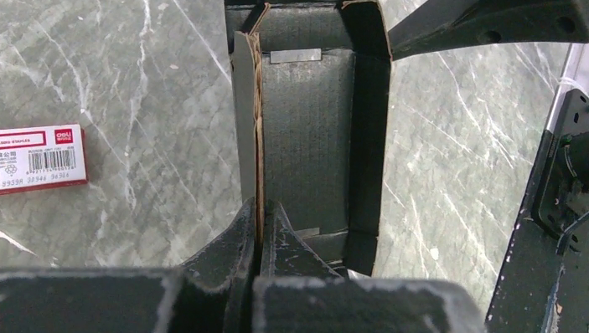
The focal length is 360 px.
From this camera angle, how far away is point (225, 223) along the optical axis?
26.6cm

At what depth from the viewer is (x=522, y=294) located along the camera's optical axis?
352 mm

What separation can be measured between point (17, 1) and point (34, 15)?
15 millimetres

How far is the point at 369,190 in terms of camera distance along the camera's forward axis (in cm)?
24.1

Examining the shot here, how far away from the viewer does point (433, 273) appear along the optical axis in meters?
0.322

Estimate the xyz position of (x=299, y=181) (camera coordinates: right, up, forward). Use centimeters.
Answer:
(0.3, -0.9, 23.4)

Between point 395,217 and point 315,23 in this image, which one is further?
point 395,217

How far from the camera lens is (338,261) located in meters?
0.270

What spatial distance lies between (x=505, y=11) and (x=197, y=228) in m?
0.220

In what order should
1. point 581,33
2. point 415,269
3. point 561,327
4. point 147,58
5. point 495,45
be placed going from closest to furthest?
point 581,33
point 147,58
point 415,269
point 561,327
point 495,45

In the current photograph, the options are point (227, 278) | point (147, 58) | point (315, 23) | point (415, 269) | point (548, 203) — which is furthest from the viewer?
point (548, 203)

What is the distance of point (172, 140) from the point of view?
0.266 meters

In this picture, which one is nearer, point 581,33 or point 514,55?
point 581,33

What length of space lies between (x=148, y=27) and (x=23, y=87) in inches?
3.93

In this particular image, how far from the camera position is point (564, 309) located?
1.192 ft

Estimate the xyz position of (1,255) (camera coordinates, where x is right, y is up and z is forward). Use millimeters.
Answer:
(-178, -54, 211)

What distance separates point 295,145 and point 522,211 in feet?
0.953

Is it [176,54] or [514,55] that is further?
[514,55]

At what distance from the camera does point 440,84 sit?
1.263 ft

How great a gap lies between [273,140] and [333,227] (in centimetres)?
8.3

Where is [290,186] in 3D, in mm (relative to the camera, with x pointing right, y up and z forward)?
(-3, -13, 232)

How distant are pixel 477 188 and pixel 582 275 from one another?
0.492 feet

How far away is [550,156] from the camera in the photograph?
0.413 meters
